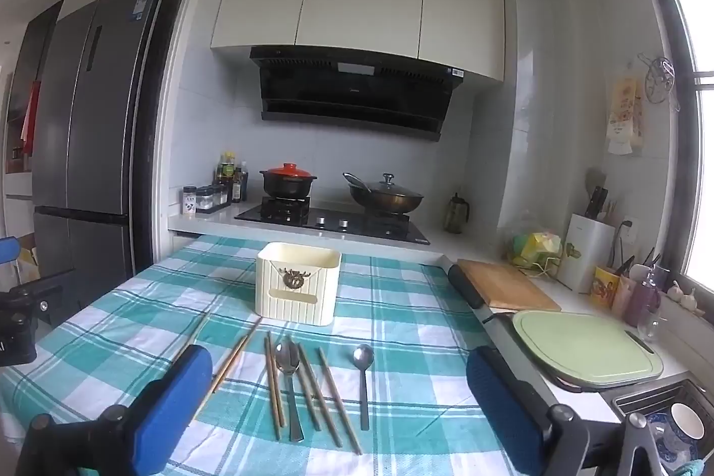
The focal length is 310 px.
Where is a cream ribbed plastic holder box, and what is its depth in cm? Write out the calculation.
Location: (296, 278)
Edge pixels: (256, 277), (337, 289)
Apparent size = sqrt((337 - 256)**2 + (289 - 277)**2) = 82 px
Real size ~ 15.8 cm
Depth = focal length * real size / apparent size = 310 * 15.8 / 82 = 59.7 cm
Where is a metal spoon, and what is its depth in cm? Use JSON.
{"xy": [363, 355], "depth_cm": 50.4}
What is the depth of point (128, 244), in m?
1.035
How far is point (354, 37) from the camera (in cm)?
101.0
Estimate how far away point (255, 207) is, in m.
1.360
